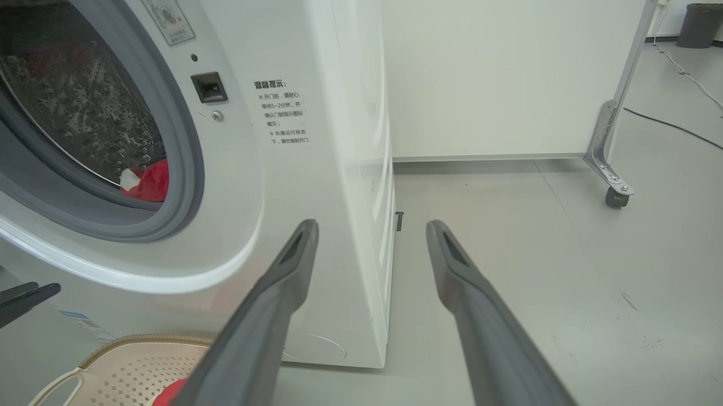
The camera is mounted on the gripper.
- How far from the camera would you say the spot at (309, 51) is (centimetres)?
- 16.9 cm
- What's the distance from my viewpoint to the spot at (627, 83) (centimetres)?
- 64.6 cm
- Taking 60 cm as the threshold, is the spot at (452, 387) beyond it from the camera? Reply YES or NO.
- NO
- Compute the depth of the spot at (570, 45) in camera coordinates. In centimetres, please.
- 61.6 cm
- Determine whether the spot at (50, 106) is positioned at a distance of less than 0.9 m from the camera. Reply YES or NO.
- YES
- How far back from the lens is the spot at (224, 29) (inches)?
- 6.5 in
